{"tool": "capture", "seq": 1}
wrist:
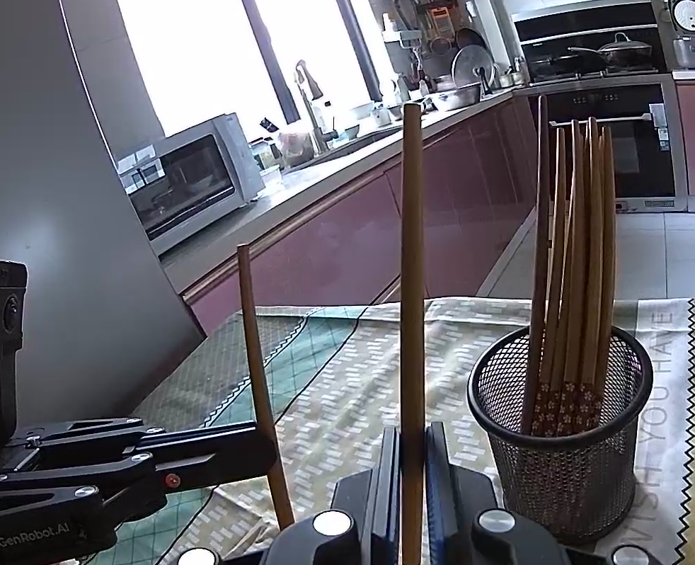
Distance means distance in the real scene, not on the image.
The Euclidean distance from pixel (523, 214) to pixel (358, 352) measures 2.11 m.
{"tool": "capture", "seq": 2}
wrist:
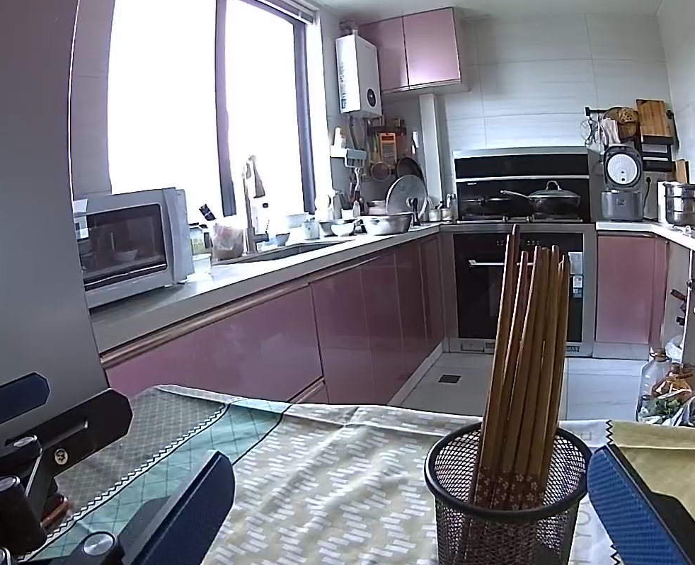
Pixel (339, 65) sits 2.54 m from the camera.
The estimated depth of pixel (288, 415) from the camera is 0.47 m.
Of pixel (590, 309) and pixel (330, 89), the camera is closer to pixel (590, 309).
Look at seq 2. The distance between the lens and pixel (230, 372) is 0.99 m.
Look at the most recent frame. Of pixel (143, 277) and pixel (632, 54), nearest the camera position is pixel (143, 277).
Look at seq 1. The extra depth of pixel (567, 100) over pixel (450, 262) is 0.42 m.
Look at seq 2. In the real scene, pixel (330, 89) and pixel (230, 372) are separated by 2.08 m, point to point.
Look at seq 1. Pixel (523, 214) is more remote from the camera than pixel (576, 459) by 2.12 m.
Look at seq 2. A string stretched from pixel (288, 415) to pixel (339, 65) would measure 2.57 m.
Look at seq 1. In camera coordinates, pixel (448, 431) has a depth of 0.30 m.
